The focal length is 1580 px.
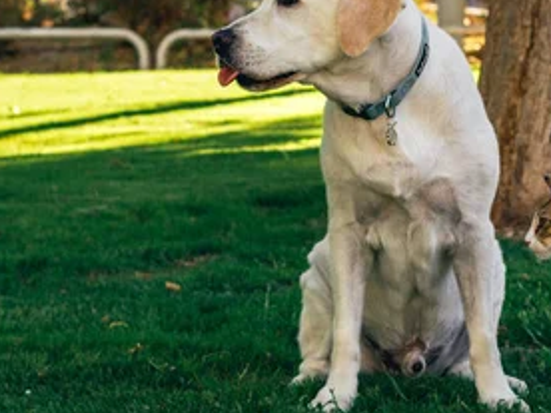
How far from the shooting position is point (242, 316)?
7.17 meters

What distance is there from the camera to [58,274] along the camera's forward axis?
8.39 meters

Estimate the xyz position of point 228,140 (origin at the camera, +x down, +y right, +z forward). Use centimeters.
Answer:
(-56, -40, 1358)

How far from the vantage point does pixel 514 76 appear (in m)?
8.74

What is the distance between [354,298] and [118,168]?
21.4ft

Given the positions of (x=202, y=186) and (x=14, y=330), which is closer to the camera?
(x=14, y=330)

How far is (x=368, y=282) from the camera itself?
5.75 m

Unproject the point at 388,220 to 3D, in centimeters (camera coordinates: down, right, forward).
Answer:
(5, 39, 549)

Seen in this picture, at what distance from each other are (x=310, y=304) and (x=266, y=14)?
4.12ft

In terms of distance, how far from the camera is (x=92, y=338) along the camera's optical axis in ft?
22.0

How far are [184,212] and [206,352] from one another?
137 inches

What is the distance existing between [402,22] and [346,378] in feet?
4.17

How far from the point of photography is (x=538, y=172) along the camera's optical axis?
28.9 ft

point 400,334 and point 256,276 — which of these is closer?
point 400,334

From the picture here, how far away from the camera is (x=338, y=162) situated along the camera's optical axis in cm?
540

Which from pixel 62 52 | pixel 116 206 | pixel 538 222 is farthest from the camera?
pixel 62 52

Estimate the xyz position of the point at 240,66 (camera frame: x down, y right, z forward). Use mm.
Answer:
(-458, -114, 5189)

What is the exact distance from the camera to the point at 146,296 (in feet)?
25.4

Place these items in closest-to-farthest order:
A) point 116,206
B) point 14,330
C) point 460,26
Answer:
point 14,330
point 116,206
point 460,26

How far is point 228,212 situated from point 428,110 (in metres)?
4.55

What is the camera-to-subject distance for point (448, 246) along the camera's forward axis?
5.46 meters

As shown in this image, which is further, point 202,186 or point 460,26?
point 460,26

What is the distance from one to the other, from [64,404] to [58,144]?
7.96 meters
